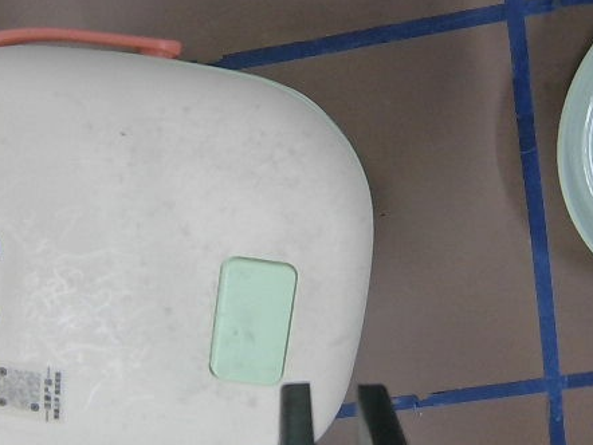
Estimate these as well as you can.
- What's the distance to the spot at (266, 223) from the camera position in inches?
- 8.1 inches.
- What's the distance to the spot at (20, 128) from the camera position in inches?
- 8.0 inches.
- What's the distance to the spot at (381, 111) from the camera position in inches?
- 14.7 inches.
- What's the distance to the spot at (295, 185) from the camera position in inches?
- 8.0 inches.
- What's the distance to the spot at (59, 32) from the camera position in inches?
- 9.2 inches.
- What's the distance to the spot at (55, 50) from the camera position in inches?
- 8.5 inches.
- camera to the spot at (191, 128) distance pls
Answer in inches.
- 7.9 inches.
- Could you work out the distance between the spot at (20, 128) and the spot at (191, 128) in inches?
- 2.2 inches.
